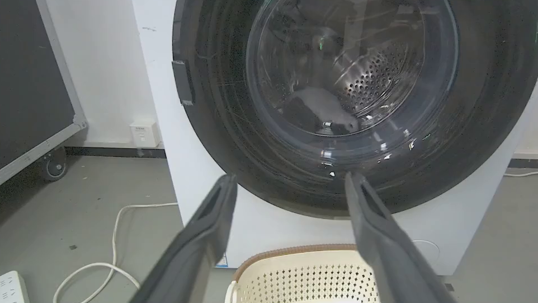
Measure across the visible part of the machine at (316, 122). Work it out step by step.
Physical span ≈ 59.6 cm
Edges: (159, 122), (526, 122)
Span in the image = 526 - 159 = 367 px
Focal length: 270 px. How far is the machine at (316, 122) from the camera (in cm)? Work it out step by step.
Distance from the camera = focal length × physical span / span in the image = 270 × 59.6 / 367 = 43.8 cm
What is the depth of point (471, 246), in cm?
74.2
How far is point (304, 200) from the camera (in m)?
0.480
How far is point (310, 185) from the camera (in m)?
0.468
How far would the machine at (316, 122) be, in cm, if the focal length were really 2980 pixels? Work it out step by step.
Distance from the camera = focal length × physical span / span in the image = 2980 × 59.6 / 367 = 483.9 cm
